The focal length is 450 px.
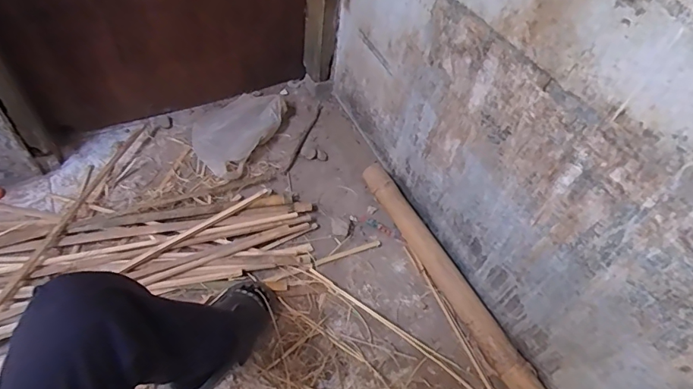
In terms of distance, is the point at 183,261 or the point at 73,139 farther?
the point at 73,139

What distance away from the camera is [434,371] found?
1.04 m

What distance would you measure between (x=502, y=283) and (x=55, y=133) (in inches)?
53.95

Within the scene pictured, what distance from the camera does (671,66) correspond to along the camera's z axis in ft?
1.94

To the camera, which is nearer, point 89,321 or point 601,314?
point 89,321

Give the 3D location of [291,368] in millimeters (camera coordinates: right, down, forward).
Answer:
(-123, 386, 1007)

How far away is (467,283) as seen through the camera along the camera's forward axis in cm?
117.7

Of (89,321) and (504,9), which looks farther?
(504,9)

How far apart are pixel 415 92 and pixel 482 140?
0.840 ft

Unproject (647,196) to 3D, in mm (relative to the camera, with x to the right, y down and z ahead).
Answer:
(434, 3, 677)

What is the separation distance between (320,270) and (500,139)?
1.785 ft

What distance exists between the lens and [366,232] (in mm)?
1264

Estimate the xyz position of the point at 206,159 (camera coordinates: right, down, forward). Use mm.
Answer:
(-415, -103, 1314)

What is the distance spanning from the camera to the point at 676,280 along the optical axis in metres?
0.68

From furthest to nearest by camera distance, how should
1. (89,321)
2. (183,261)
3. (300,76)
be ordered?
(300,76)
(183,261)
(89,321)

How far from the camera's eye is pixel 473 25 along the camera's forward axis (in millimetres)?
885

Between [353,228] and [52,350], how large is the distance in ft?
2.79

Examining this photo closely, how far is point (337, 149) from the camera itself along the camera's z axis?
1474 mm

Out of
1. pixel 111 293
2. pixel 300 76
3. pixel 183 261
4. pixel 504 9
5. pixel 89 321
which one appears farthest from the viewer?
pixel 300 76

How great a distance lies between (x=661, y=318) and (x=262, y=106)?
1.16 metres

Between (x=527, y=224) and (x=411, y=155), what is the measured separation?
0.41 m

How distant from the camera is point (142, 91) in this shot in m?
1.45

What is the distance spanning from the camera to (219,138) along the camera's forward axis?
4.472ft
